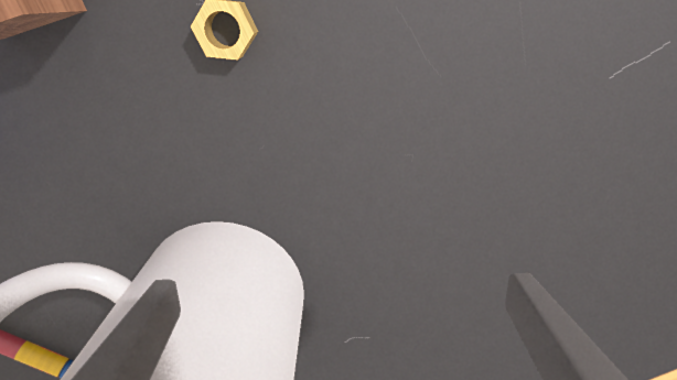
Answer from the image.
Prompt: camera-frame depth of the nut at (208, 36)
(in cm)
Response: 16.8

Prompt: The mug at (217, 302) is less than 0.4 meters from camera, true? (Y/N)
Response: Y

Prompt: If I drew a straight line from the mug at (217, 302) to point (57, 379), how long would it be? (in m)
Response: 0.148

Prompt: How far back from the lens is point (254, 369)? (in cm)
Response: 14.1

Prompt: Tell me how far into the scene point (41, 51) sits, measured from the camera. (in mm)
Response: 177

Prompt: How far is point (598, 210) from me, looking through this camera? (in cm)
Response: 20.1

